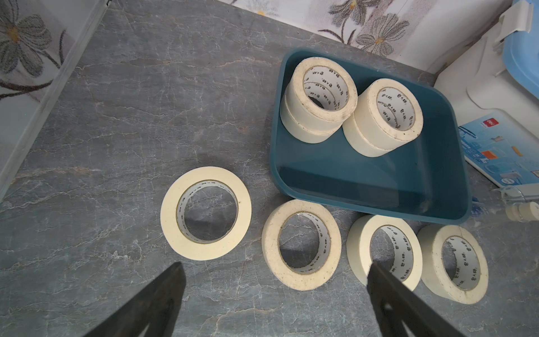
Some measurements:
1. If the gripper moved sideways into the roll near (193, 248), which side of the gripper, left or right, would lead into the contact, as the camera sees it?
left
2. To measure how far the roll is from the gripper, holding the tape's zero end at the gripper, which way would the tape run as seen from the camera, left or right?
left
